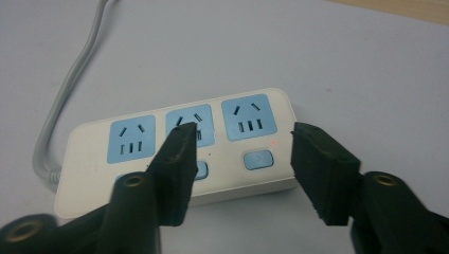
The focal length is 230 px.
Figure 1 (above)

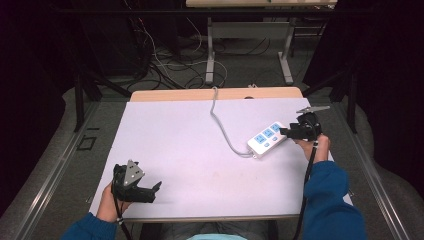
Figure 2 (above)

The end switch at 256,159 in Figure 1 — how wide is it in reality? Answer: 0.011 meters
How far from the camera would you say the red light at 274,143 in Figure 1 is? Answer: 0.149 meters
